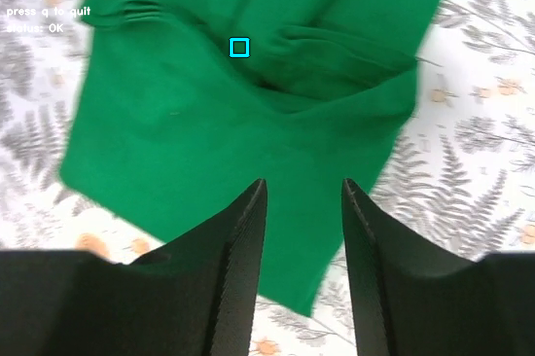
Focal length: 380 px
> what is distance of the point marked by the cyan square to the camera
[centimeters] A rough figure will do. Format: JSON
{"answer_cm": 26}
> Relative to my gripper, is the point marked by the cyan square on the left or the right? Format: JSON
{"answer": "left"}
